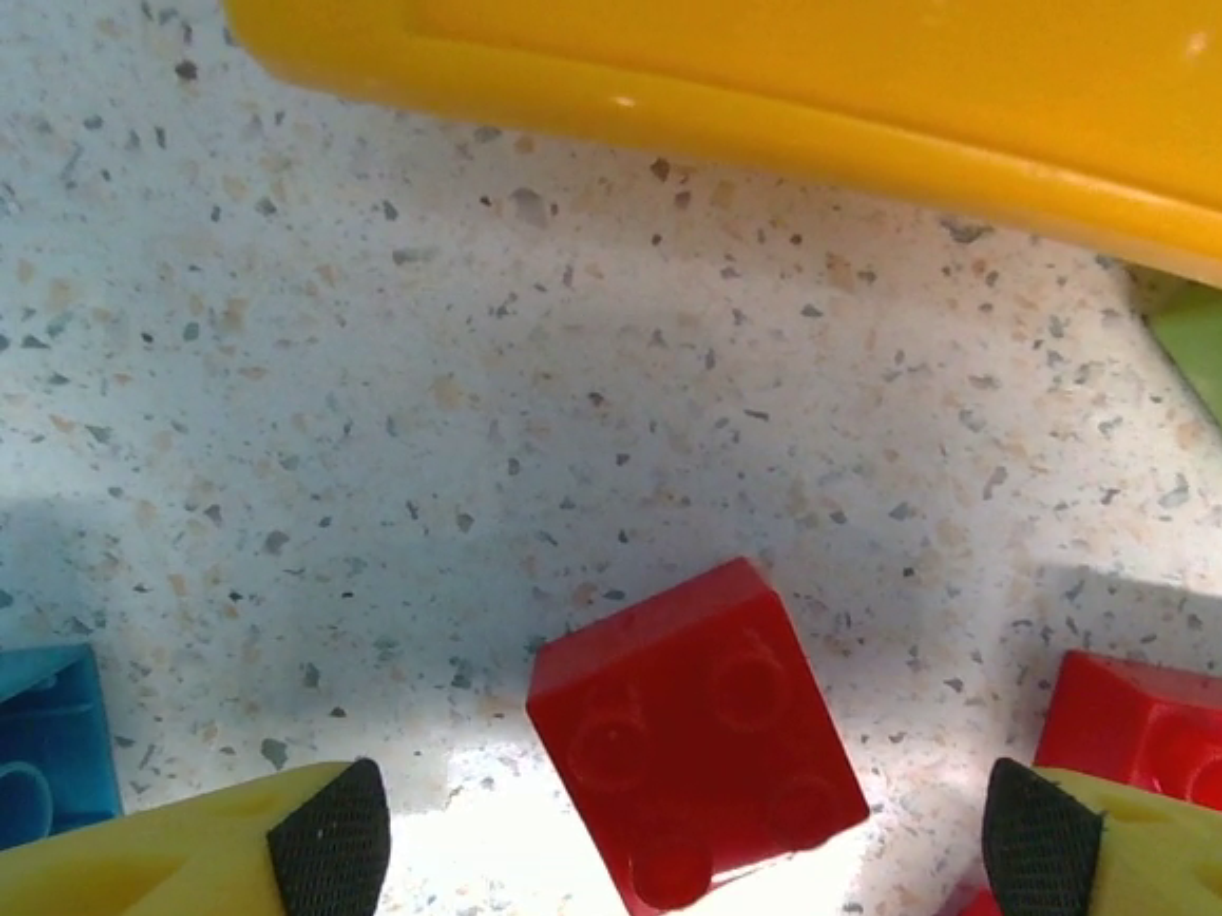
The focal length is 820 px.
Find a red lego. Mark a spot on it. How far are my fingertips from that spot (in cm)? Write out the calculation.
Where the fingertips would meet: at (686, 807), depth ~ 9.3 cm
Red lego: at (678, 712), depth ~ 9.3 cm
Ahead = object depth - fingertip depth = 9.3 - 9.3 = 0.0 cm
Right of the fingertips ~ -0.1 cm
Down from the fingertips ~ -1.1 cm
Distance = sqrt(ahead**2 + right**2 + down**2) = sqrt(0.0**2 + (-0.1)**2 + (-1.1)**2) = 1.1 cm
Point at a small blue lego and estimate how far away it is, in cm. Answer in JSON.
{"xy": [58, 779], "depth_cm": 10.4}
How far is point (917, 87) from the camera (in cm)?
7.1
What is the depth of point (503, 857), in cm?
11.5
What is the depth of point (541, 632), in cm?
11.0
